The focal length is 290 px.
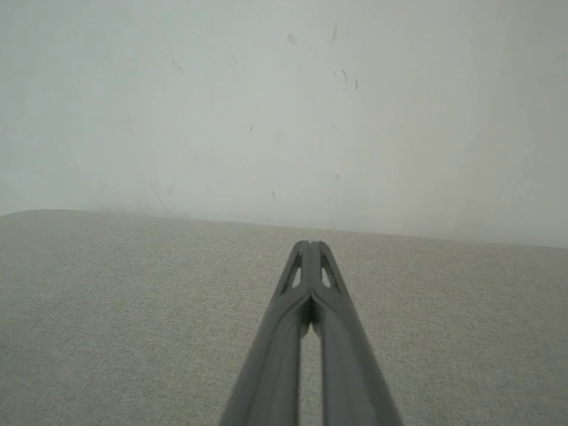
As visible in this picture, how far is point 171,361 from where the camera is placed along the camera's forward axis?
0.232 metres

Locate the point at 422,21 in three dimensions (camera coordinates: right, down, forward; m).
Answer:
(0.184, -0.255, 0.380)

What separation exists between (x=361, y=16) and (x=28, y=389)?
53.6 cm

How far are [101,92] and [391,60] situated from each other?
519 millimetres

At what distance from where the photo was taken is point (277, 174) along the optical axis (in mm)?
549

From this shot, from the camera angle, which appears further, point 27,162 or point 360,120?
point 27,162

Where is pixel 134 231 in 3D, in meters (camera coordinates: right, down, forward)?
(-0.226, 0.028, 0.459)

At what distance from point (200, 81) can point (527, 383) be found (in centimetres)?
57.3

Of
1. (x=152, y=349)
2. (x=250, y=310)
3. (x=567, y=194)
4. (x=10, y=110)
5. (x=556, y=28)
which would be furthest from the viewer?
(x=10, y=110)

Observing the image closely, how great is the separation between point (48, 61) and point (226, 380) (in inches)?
26.65

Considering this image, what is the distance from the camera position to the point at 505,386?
0.608 ft

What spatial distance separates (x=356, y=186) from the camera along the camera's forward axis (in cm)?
51.2

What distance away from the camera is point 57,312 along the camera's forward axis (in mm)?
293

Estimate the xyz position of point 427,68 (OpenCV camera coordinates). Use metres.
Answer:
(0.202, -0.204, 0.401)

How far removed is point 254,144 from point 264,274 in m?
0.284

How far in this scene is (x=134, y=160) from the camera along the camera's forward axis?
63.3 cm

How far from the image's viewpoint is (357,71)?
431 millimetres

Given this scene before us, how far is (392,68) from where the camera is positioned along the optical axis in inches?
16.35

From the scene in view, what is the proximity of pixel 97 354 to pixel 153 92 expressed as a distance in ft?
1.490

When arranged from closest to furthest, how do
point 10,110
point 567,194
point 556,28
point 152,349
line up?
point 152,349
point 556,28
point 567,194
point 10,110

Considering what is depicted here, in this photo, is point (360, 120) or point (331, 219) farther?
point (331, 219)

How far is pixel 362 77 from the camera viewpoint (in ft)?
1.418

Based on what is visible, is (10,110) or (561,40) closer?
(561,40)
